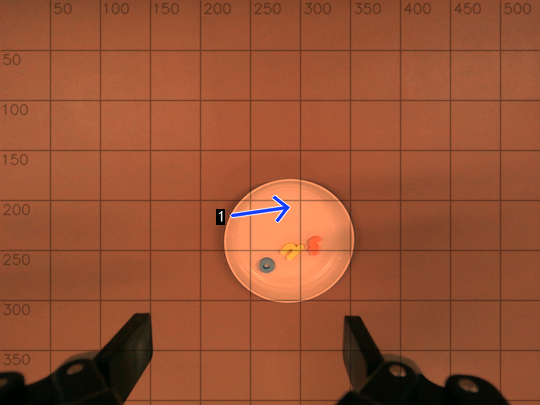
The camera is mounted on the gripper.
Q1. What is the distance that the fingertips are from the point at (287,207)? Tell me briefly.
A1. My estimate: 13.8in.

